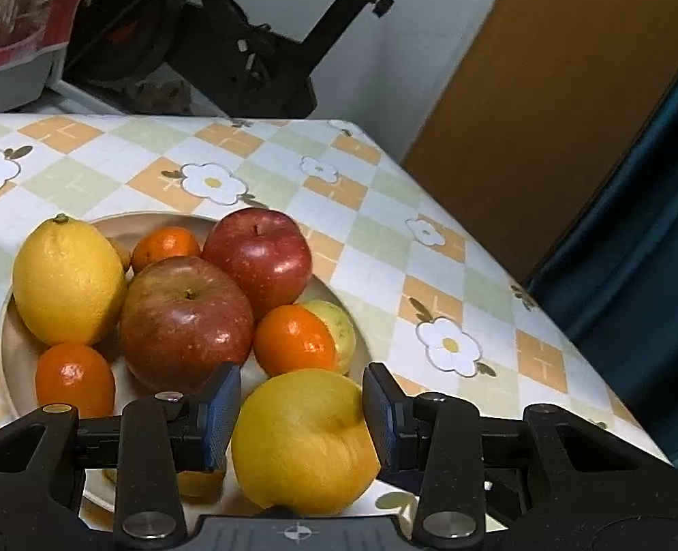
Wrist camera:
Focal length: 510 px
Of the point at (351,43) and the point at (301,461), the one nearer the lens is the point at (301,461).
The scene depth at the point at (343,424) is 15.2 centimeters.
Judging by eye, the point at (590,128) is 72.4 centimeters from the camera.
distance from the point at (633,388) to the point at (321,270) is roughly 48.8 centimeters
